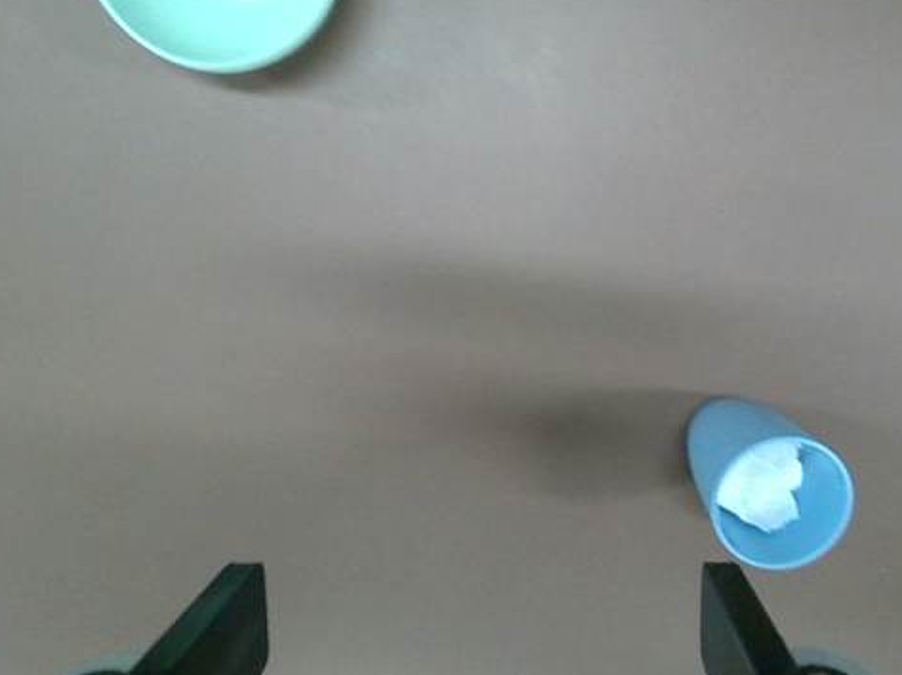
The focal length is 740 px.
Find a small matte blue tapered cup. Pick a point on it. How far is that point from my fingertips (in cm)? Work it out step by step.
Where the fingertips would meet: pixel (485, 579), depth ≈ 16.4 cm
Small matte blue tapered cup: pixel (727, 426), depth ≈ 44.9 cm
Ahead = object depth - fingertip depth = 44.9 - 16.4 = 28.5 cm
Right of the fingertips ≈ 12.9 cm
Down from the fingertips ≈ 1.4 cm
Distance = √(ahead² + right² + down²) = √(28.5² + 12.9² + 1.4²) = 31.3 cm
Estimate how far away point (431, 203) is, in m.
0.464
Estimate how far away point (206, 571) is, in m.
0.504
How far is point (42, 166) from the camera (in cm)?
44.7
